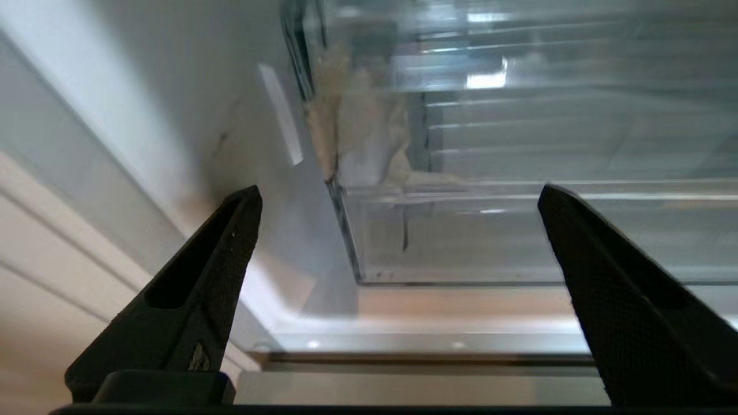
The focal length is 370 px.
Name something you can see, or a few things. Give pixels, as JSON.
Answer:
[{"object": "clear shallow fridge drawer", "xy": [461, 242]}]

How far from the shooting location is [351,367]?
0.748 feet

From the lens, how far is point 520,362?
221mm
